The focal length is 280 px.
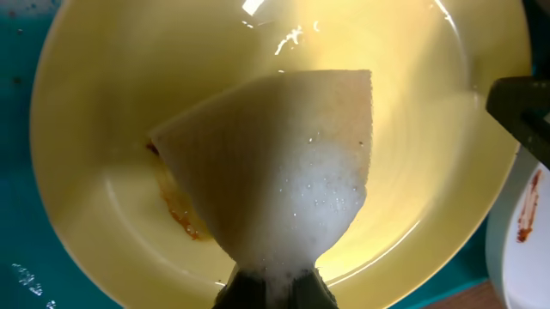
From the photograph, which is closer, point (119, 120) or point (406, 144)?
point (119, 120)

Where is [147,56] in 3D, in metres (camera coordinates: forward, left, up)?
(0.095, 0.044, 0.034)

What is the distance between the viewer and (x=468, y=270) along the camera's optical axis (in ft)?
0.562

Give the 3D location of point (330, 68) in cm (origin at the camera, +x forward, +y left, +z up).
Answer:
(11.1, -2.2, 3.5)

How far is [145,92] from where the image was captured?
99mm

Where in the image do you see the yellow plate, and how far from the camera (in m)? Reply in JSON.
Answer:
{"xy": [113, 103], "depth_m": 0.097}

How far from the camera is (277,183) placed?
0.241 ft

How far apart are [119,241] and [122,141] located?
0.040 m

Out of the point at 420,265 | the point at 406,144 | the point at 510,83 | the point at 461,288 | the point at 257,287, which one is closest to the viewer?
the point at 257,287

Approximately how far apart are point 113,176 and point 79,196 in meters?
0.013

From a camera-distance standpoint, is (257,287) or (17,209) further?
(17,209)

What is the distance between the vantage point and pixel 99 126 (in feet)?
0.321

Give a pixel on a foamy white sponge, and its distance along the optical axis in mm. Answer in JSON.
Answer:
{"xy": [288, 163], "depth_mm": 74}

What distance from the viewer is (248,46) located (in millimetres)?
101

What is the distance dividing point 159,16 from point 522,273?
0.253 metres

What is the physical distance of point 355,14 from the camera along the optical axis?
10.5 centimetres

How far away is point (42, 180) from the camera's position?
0.093 meters

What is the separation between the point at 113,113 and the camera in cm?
9.9

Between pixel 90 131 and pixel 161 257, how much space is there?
0.193ft
